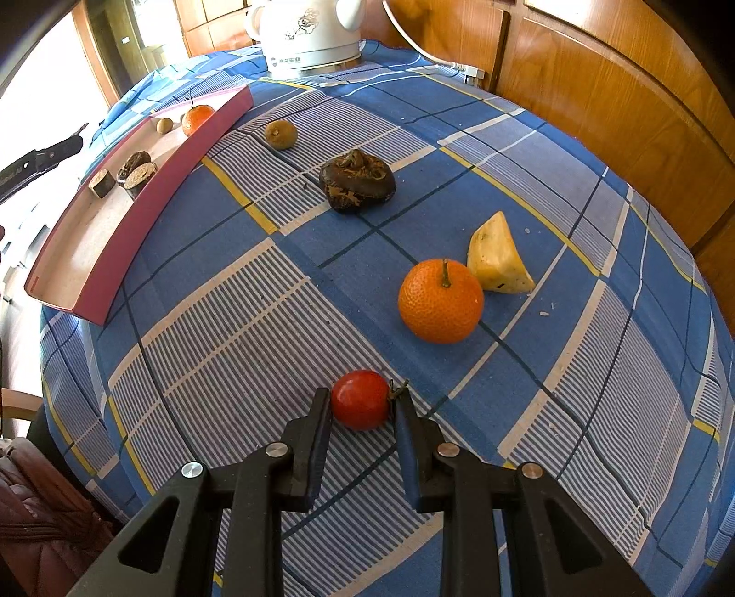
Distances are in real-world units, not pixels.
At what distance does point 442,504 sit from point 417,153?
23.0 centimetres

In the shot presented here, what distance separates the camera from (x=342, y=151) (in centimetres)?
19.8

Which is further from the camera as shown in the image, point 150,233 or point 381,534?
point 150,233

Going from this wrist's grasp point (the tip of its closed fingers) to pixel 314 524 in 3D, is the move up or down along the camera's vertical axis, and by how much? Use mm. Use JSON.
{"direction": "down", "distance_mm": 55}

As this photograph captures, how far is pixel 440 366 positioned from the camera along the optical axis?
5.22 inches

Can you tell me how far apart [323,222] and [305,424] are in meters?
0.12

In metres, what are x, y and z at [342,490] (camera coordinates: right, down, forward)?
(-0.008, 0.075, 0.109)

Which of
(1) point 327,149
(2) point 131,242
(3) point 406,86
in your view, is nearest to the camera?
(2) point 131,242

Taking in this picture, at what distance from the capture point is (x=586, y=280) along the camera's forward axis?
15.2 centimetres

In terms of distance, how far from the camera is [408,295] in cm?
12.0

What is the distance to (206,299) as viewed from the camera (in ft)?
0.47

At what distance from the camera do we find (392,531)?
3.95 inches

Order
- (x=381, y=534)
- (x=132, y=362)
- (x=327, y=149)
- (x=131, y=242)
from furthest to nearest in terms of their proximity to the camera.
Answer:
1. (x=327, y=149)
2. (x=131, y=242)
3. (x=132, y=362)
4. (x=381, y=534)

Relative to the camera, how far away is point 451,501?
6.1 centimetres

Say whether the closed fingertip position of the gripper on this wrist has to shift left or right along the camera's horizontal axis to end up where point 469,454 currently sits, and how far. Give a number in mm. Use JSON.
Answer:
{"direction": "right", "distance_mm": 31}

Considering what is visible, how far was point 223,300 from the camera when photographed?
0.14 metres

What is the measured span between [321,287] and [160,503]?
0.12m

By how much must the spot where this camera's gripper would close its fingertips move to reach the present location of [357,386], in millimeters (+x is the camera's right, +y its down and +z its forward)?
(-3, -10, -19)

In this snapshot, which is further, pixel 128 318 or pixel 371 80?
pixel 371 80

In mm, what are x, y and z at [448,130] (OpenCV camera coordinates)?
(82, -180, 213)

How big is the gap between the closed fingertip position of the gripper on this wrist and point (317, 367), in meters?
0.03

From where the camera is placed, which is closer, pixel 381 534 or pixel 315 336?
pixel 381 534

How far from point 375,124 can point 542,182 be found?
0.16 m

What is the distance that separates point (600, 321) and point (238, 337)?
22.4 cm

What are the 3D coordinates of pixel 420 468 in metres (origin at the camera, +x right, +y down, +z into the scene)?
(0.017, 0.042, 0.071)

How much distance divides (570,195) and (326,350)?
245mm

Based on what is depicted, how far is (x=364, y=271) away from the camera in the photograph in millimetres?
153
